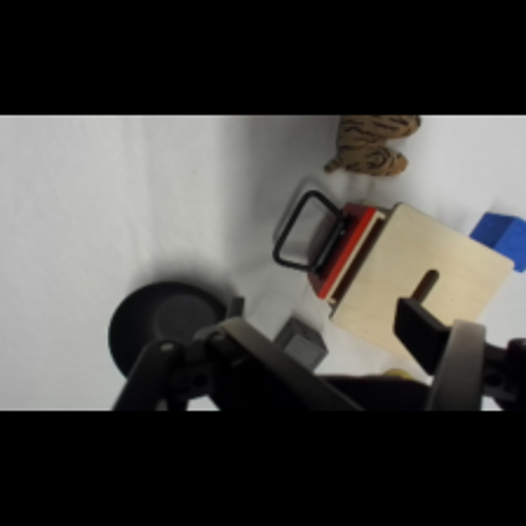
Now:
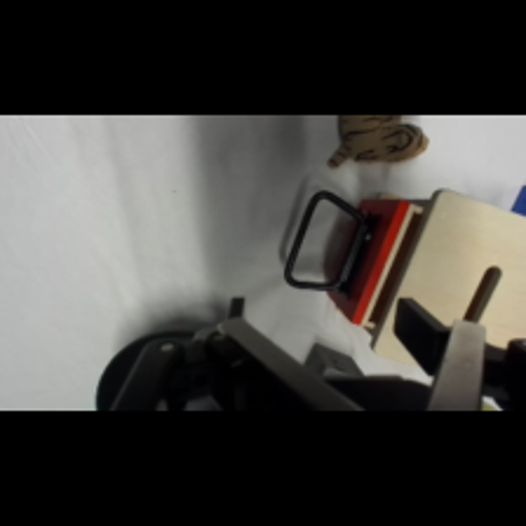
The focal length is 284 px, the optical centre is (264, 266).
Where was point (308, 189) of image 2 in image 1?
[304, 187]
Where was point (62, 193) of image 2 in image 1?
[105, 159]
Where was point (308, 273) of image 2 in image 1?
[294, 256]
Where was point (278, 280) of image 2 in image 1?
[267, 258]
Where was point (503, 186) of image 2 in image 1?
[468, 211]
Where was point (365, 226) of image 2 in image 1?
[342, 223]
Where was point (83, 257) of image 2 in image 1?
[114, 213]
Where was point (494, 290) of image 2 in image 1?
[432, 288]
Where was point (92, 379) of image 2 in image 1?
[105, 315]
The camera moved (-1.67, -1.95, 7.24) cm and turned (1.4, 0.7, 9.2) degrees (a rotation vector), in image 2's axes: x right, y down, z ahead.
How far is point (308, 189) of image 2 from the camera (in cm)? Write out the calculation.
In image 1: (304, 187)
Lens distortion: small
Corrected for the turn = (304, 187) rotated by (-1.4, -0.7, -9.2) degrees = (288, 189)
Disparity in x = 288 - 308 = -20 px
Pixels from centre = 288 - 264 = 24 px
Depth = (focal length · move right - pixels from centre · move ahead) / disparity = (284 · (-1.67) - 24 · 7.24) / (-20) = (-474.28 - 173.76) / (-20) = -648.04 / (-20) = 32.4 cm
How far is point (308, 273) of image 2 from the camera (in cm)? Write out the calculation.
In image 1: (294, 256)
Lens distortion: small
Corrected for the turn = (294, 256) rotated by (-1.4, -0.7, -9.2) degrees = (289, 259)
Disparity in x = 289 - 308 = -19 px
Pixels from centre = 289 - 264 = 25 px
Depth = (focal length · move right - pixels from centre · move ahead) / disparity = (284 · (-1.67) - 25 · 7.24) / (-19) = (-474.28 - 181) / (-19) = -655.28 / (-19) = 34.5 cm
